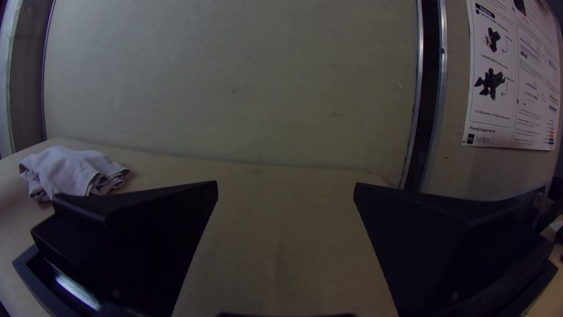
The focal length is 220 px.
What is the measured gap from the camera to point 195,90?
53.7cm

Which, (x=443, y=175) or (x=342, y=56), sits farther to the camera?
(x=443, y=175)

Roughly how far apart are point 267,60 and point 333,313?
52.4cm

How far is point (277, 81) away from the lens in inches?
20.66

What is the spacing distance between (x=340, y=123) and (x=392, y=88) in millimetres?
175

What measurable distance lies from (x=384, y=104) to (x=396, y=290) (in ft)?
1.814

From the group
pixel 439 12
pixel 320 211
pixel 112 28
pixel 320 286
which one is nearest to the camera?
pixel 320 286

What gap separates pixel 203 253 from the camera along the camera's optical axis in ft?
0.833

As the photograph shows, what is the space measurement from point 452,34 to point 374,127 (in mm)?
397

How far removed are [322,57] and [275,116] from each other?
0.634ft

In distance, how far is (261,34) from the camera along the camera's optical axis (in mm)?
488

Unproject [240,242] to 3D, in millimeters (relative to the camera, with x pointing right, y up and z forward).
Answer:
(-56, -116, 287)

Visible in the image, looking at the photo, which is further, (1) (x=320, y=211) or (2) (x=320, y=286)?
(1) (x=320, y=211)

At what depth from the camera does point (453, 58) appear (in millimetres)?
461

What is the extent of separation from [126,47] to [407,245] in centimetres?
76.7

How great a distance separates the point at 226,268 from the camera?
0.238 m

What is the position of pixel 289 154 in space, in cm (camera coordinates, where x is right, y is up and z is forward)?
(2.2, 0.9, 57.9)

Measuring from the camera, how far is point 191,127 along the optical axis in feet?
1.862

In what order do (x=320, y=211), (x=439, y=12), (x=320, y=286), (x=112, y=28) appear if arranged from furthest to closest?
(x=112, y=28)
(x=439, y=12)
(x=320, y=211)
(x=320, y=286)

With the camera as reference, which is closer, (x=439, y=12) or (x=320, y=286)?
(x=320, y=286)

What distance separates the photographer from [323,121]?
0.551m

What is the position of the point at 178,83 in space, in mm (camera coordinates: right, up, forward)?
(-281, 195, 531)

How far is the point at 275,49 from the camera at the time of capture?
50.0 centimetres
